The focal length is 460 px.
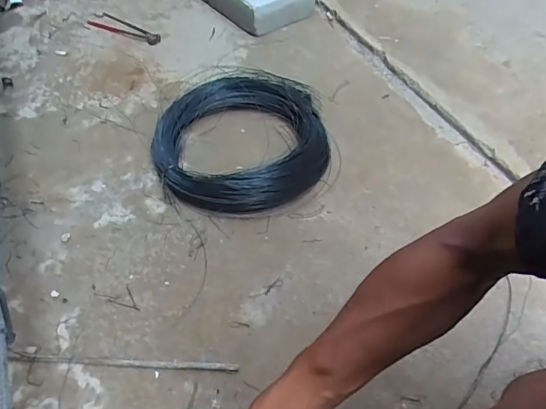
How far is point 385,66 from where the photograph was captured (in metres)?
1.011

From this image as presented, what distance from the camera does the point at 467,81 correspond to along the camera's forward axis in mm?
958

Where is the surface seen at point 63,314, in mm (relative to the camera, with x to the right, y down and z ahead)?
(-286, 151, 610)

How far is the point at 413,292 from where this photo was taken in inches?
15.54

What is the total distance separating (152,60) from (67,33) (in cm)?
23.8

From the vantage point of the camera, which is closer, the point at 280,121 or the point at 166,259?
the point at 166,259

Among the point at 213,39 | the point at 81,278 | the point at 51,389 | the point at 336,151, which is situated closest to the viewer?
the point at 51,389

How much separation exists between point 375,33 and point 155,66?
0.515 m

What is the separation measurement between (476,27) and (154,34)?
0.737 m

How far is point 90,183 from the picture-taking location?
0.763 metres

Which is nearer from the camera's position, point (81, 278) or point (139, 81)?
point (81, 278)

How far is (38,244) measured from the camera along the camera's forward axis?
0.685 metres

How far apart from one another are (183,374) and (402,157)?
1.698 ft

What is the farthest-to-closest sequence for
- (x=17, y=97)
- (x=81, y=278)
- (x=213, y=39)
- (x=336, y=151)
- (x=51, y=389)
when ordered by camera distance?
(x=213, y=39), (x=17, y=97), (x=336, y=151), (x=81, y=278), (x=51, y=389)

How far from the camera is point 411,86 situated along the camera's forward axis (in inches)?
38.07

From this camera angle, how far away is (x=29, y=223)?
0.710 metres

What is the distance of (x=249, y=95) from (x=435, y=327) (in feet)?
1.916

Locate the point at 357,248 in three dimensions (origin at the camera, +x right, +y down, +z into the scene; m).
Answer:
(0.126, 0.065, 0.694)

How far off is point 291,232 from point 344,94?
1.128 feet

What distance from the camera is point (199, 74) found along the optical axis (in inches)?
35.87

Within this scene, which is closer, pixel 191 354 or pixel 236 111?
pixel 191 354

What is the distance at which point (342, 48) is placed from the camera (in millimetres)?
1055

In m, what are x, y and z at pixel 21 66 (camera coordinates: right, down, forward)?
(-0.548, -0.300, 0.967)
